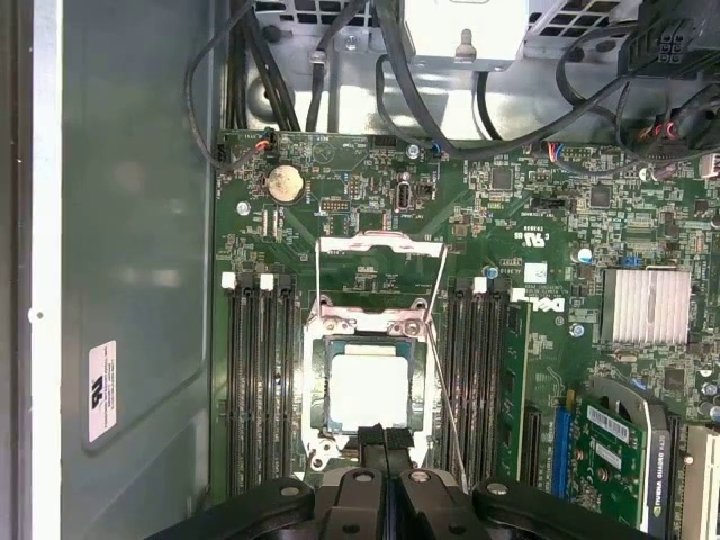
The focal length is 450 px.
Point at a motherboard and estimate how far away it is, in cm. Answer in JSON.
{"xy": [506, 300], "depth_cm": 25.2}
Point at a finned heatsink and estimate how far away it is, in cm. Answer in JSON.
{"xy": [646, 304], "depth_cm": 25.4}
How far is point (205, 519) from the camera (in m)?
0.090
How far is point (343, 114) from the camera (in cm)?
26.9
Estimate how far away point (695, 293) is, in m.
0.264
